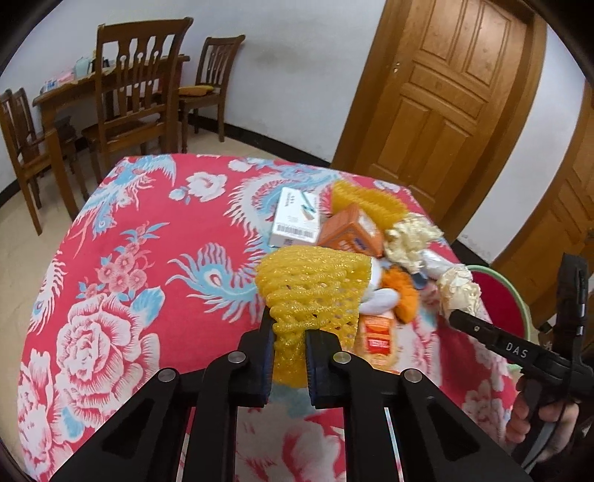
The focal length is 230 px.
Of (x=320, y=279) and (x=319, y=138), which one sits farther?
(x=319, y=138)

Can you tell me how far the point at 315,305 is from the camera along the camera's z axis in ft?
0.337

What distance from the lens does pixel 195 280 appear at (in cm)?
19.0

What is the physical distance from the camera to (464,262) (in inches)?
49.49

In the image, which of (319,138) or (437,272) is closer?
(437,272)

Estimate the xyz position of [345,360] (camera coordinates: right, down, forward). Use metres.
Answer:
(0.019, 0.037, 0.073)

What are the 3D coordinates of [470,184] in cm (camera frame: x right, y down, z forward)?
(114.1, -44.4, 108.5)

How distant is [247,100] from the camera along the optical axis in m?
1.442

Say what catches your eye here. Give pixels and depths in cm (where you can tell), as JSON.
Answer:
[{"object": "white box", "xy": [295, 217], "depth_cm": 24.7}, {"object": "door", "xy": [437, 93], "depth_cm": 94.3}, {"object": "yellow foam net", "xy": [311, 293]}, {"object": "red tablecloth", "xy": [156, 208], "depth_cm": 23.9}]

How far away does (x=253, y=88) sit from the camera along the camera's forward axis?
53.38 inches

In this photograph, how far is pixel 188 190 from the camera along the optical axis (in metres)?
0.272

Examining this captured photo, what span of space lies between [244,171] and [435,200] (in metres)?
1.521

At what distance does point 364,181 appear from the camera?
1.334 feet

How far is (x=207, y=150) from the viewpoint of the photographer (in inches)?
60.01

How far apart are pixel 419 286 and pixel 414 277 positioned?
0.046 feet

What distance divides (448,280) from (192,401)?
233 millimetres

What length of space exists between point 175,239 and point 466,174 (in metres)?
1.653

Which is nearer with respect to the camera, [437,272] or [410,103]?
[437,272]
